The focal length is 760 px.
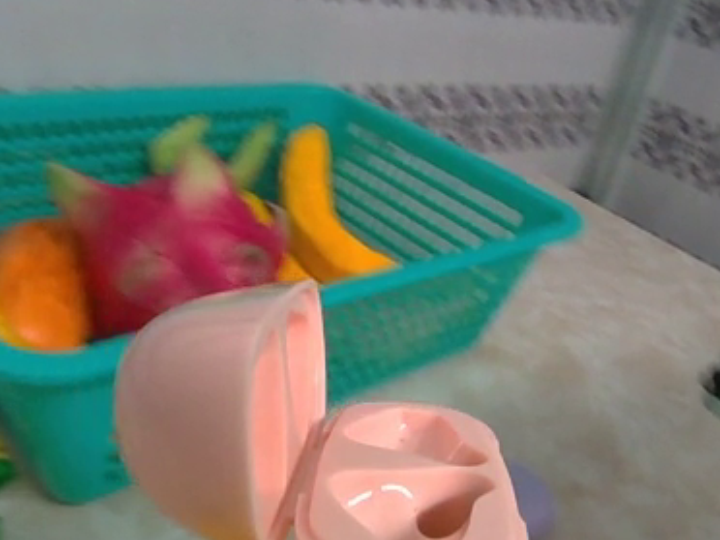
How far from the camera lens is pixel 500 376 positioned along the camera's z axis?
481 millimetres

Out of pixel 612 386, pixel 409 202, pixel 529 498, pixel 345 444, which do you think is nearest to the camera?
pixel 345 444

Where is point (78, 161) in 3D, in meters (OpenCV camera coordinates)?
(-0.175, -0.067, 0.486)

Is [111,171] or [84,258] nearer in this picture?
[84,258]

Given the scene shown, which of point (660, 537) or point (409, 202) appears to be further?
point (409, 202)

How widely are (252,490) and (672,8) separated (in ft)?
2.783

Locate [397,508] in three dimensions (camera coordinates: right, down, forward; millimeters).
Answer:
(4, 23, 72)

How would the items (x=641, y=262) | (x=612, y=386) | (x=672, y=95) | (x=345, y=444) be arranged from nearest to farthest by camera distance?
(x=345, y=444), (x=612, y=386), (x=641, y=262), (x=672, y=95)

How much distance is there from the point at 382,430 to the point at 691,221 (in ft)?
2.664

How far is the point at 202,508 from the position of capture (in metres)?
0.064

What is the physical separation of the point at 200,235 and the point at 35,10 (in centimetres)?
19.7

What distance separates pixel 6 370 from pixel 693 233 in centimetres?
74.3

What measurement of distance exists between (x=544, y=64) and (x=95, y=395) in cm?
61.3

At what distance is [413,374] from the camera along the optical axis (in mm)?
464

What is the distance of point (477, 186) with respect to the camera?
0.508 m

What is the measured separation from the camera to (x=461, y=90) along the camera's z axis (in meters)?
0.709

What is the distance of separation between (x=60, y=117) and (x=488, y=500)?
18.06 inches

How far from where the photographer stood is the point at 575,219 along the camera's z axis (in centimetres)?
45.6

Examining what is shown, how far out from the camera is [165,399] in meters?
0.063

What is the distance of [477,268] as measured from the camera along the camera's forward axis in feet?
1.257

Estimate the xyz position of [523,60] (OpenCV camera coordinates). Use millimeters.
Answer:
(157, -199, 741)

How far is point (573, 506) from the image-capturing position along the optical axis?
0.385 m
